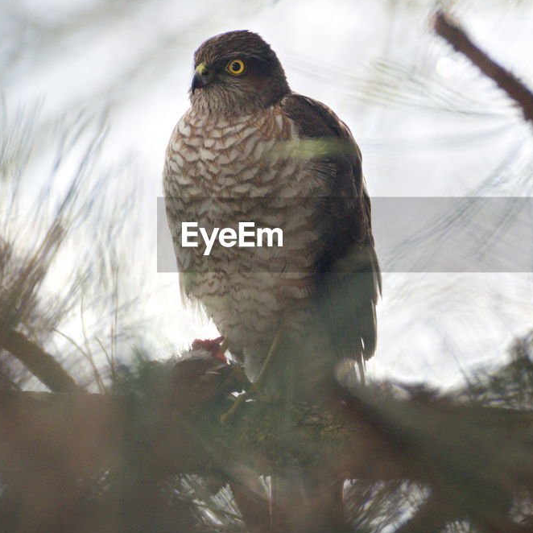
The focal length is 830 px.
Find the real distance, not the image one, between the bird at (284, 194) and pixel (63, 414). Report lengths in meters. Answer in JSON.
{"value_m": 0.251}

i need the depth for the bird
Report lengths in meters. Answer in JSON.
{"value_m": 0.441}

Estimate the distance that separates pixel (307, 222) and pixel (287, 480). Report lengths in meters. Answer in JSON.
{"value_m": 0.224}

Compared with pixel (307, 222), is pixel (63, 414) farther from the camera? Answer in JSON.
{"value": false}

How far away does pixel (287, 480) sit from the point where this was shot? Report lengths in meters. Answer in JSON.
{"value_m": 0.230}

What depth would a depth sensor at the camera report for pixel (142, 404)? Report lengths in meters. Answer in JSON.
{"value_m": 0.208}

